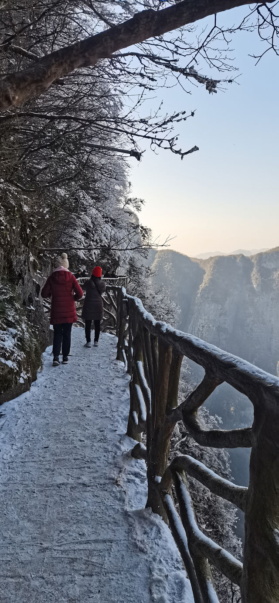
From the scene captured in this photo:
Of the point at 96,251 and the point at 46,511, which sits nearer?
the point at 46,511

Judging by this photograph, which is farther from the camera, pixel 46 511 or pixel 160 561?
pixel 46 511

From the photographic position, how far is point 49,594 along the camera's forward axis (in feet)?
6.21

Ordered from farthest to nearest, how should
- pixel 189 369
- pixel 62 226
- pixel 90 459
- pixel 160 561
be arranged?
1. pixel 189 369
2. pixel 62 226
3. pixel 90 459
4. pixel 160 561

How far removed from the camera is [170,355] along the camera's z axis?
2.51 meters

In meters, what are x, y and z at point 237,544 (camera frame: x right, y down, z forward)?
(3.48, 8.61, 12.02)

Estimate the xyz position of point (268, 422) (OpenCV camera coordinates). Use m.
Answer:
(0.39, 0.37, 1.03)

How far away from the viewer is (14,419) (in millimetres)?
4059

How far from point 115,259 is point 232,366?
16832mm

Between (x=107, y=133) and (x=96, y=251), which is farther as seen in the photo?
(x=96, y=251)

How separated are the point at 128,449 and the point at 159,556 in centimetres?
132

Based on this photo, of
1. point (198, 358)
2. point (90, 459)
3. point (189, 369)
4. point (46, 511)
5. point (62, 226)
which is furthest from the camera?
point (189, 369)

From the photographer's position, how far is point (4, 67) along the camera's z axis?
5461 mm

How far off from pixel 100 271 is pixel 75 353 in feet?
6.12

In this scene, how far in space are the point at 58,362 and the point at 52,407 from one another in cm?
185

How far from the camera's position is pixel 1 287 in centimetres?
535

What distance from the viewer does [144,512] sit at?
2.54 m

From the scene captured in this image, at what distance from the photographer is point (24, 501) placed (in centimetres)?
267

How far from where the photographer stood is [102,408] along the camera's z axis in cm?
450

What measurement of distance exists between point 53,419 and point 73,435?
1.59ft

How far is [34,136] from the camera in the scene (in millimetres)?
4957

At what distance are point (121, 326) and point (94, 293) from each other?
98cm

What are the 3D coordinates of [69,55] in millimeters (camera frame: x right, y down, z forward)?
(-530, -1877, 2588)
